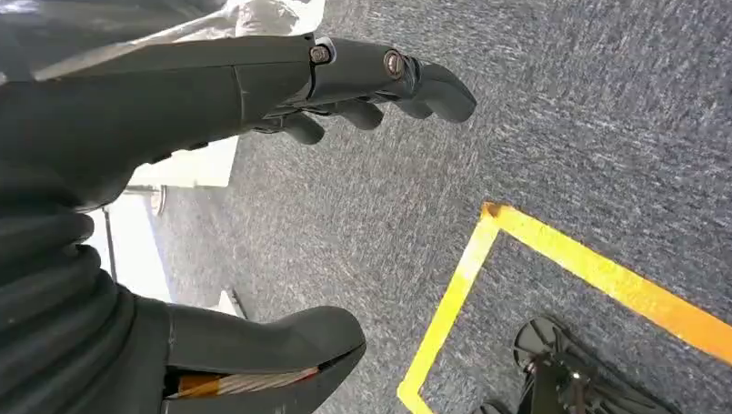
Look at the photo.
Q1. Tell me how far into the scene the surface at (459, 187) sits, measured from the camera. In centimetres, please. Return JSON.
A1. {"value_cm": 73.6}

Q2. Relative to the camera, is the surface at (413, 365) farther off than the surface at (657, 238)? Return JSON.
A2. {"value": true}

Q3. i need the depth for the surface at (244, 177)
In centimetres, please. Return JSON.
A3. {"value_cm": 153.3}

Q4. I need to know: is the surface at (585, 373) over 100 centimeters from the camera? Return JSON.
A4. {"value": false}

Q5. Check whether the distance from the camera to the surface at (454, 381) is below 40 centimeters. Return JSON.
A5. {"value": false}

